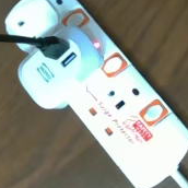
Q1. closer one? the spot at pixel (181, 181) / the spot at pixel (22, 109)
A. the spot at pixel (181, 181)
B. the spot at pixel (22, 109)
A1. A

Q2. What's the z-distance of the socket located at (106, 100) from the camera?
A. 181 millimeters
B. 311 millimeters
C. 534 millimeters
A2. B

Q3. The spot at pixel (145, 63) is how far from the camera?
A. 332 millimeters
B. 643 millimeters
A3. A

